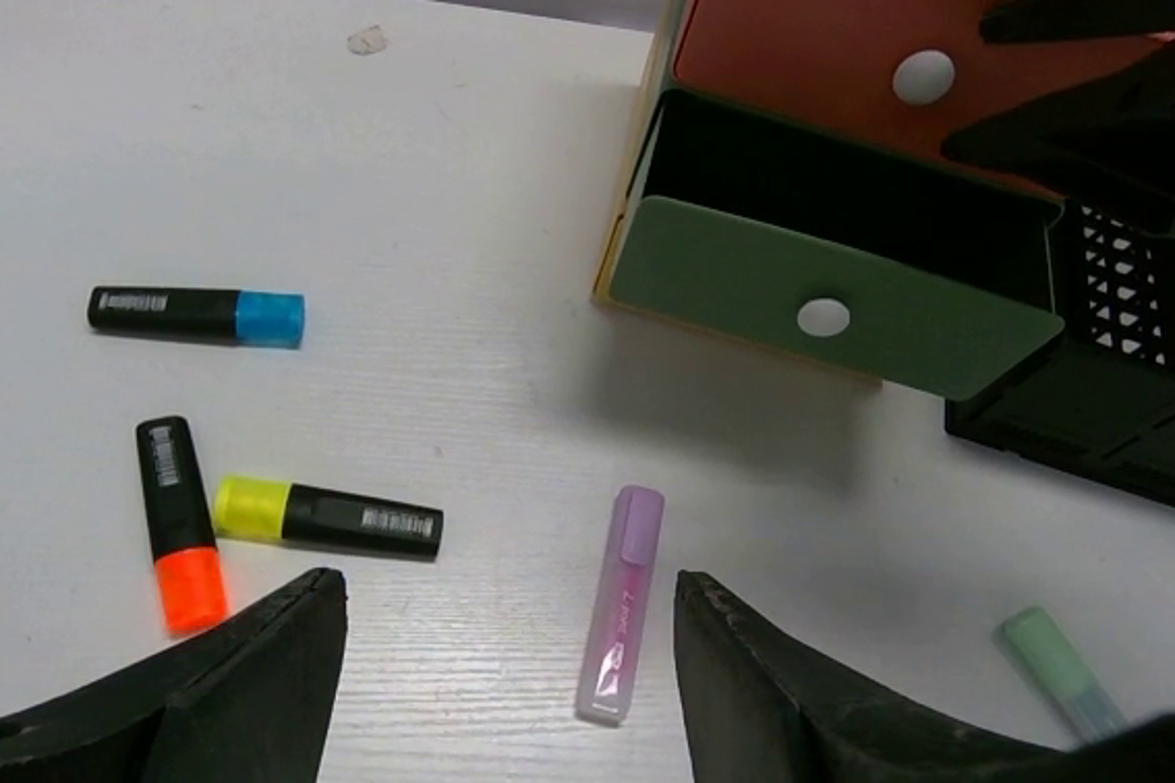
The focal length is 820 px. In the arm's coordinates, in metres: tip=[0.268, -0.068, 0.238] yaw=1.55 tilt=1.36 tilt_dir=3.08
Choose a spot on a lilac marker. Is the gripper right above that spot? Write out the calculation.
Lilac marker: pixel (637, 518)
Where the gripper would land: (421, 770)
Error right in the picture ≈ 0.097 m
Error up in the picture ≈ 0.120 m
Picture right, in the arm's axes = (cos(yaw), sin(yaw)) = (cos(1.55), sin(1.55)) = (0.021, 1.000)
Picture up, in the arm's axes = (-sin(yaw), cos(yaw)) = (-1.000, 0.021)
Move = error right × picture right + error up × picture up = 0.097 × (0.021, 1.000) + 0.120 × (-1.000, 0.021) = (-0.118, 0.100) m
New position = tip + move = (0.268, -0.068) + (-0.118, 0.100) = (0.150, 0.032) m
Length of the move = √((-0.118)² + 0.100²) = 0.155 m
Lined up (within 0.02 m)? 0.155 ≥ 0.02, so no
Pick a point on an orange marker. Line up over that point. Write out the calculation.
Orange marker: pixel (185, 552)
Where the gripper would land: (421, 770)
Error right in the picture ≈ -0.111 m
Error up in the picture ≈ 0.087 m
Picture right, in the arm's axes = (cos(yaw), sin(yaw)) = (cos(1.55), sin(1.55)) = (0.021, 1.000)
Picture up, in the arm's axes = (-sin(yaw), cos(yaw)) = (-1.000, 0.021)
Move = error right × picture right + error up × picture up = -0.111 × (0.021, 1.000) + 0.087 × (-1.000, 0.021) = (-0.089, -0.109) m
New position = tip + move = (0.268, -0.068) + (-0.089, -0.109) = (0.179, -0.177) m
Length of the move = √((-0.089)² + (-0.109)²) = 0.141 m
Lined up before moving (within 0.02 m)? 0.141 ≥ 0.02, so no
